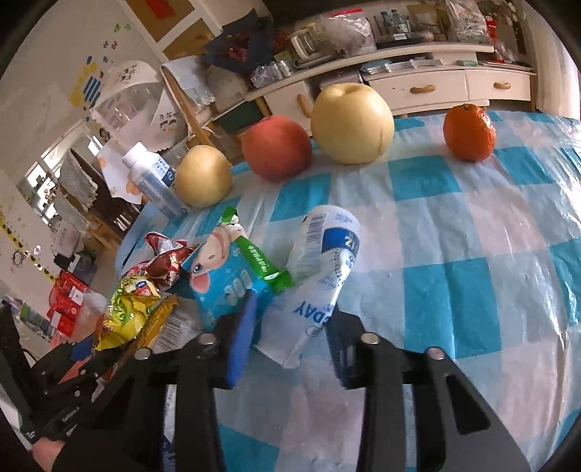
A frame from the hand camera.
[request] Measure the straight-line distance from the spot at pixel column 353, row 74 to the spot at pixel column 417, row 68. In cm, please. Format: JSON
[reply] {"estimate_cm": 35}
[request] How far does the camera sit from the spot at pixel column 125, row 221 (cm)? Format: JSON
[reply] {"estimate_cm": 126}
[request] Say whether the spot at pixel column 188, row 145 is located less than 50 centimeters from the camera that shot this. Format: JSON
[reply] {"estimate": false}
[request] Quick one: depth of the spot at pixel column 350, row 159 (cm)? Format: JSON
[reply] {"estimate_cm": 19}
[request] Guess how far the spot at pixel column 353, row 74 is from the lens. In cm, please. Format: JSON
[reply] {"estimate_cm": 85}
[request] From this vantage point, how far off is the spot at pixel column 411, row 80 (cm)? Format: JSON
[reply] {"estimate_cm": 78}
